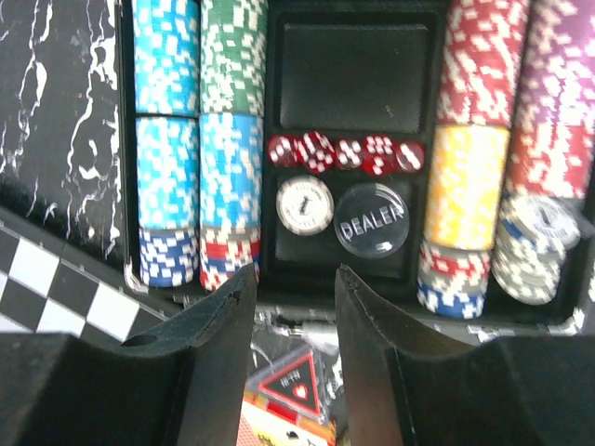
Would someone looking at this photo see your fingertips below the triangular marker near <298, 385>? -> No.
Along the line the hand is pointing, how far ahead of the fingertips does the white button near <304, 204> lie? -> 9.4 centimeters.
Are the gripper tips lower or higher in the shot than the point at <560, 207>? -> Lower.
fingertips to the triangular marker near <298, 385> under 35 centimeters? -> Yes.
